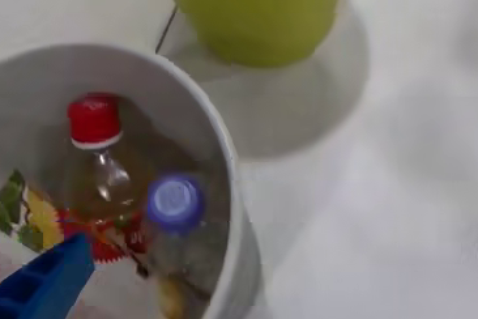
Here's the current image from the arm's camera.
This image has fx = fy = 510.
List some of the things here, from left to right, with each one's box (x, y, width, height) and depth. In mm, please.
- plastic bottle red cap: [68, 93, 53, 56]; 327 mm
- plastic bottle purple cap: [146, 175, 59, 60]; 276 mm

